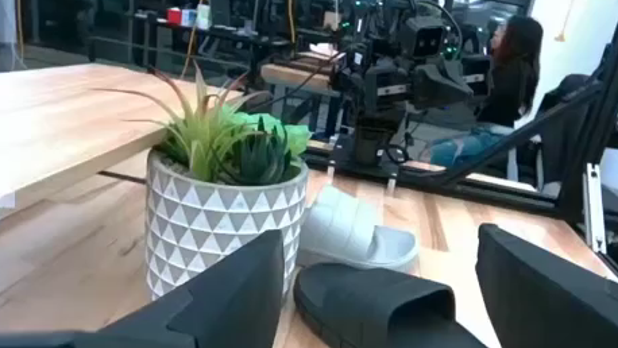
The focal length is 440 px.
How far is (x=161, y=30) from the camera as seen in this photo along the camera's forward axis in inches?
178.43

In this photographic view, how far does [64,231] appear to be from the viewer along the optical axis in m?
0.464

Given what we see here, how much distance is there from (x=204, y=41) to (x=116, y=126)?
14.730 ft

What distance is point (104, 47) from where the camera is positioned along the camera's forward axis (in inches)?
182.71

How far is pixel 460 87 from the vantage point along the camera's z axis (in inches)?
20.97

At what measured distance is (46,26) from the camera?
4.626m

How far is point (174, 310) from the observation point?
66 millimetres

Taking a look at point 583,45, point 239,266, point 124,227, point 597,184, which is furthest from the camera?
point 583,45

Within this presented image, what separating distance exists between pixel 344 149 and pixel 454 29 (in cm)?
30.9

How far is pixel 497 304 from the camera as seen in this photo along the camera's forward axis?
0.301ft

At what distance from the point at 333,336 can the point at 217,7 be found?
448.7 cm

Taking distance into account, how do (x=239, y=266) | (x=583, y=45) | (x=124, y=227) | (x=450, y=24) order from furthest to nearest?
(x=583, y=45)
(x=450, y=24)
(x=124, y=227)
(x=239, y=266)

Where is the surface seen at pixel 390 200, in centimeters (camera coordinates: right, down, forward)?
(13.1, 4.2, 69.2)

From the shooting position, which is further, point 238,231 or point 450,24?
point 450,24

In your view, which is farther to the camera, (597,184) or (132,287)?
(597,184)

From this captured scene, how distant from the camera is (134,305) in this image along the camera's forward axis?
1.228 feet

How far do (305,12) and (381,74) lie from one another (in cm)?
387.3

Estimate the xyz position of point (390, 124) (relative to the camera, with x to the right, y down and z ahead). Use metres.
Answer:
(0.140, -0.084, 0.736)

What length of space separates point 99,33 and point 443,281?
498.7cm

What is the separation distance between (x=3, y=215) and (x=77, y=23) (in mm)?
5196

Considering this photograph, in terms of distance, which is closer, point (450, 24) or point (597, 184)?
point (450, 24)

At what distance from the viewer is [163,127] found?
0.344m

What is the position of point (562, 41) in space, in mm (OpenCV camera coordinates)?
(2418, -1271, 3988)
